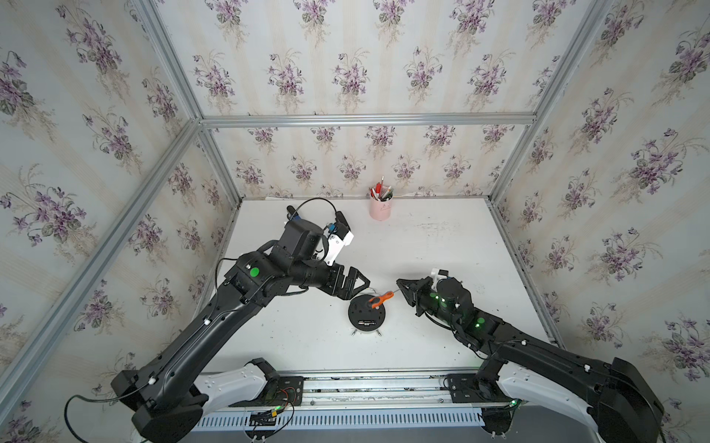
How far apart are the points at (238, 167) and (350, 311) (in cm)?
75.8
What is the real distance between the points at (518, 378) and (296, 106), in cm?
101.1
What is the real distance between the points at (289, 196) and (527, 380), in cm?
106.3
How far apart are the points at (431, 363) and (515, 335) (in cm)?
33.0
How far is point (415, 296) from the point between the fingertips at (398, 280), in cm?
10.2
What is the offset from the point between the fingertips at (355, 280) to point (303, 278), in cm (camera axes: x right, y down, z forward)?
-9.8, -2.9, -12.4
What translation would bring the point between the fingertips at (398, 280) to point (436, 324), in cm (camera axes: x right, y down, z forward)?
7.3, 7.9, -13.4
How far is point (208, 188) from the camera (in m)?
1.06
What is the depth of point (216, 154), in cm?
105.0
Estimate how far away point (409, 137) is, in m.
1.06
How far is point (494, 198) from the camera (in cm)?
125.3
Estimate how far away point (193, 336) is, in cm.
39.2
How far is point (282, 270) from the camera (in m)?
0.44
